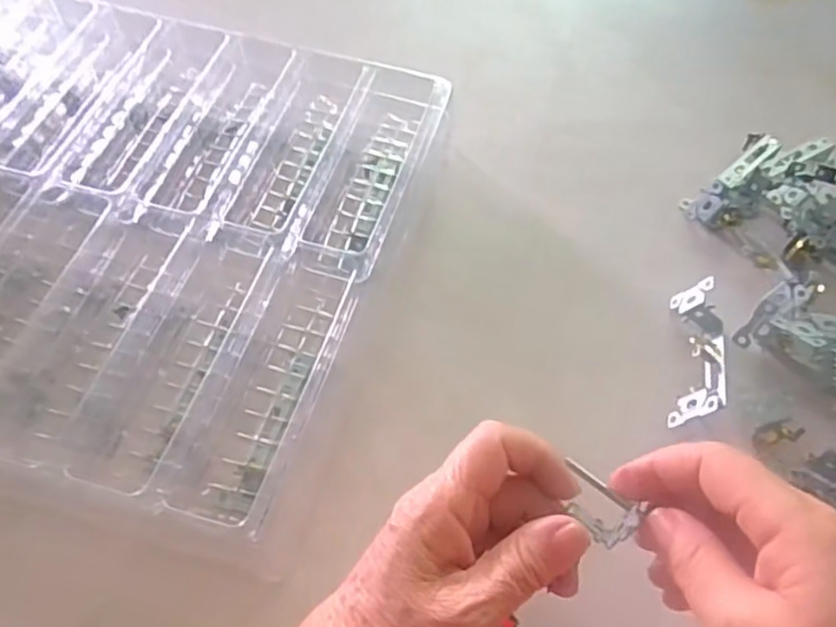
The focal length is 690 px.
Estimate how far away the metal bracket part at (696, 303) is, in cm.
44.0
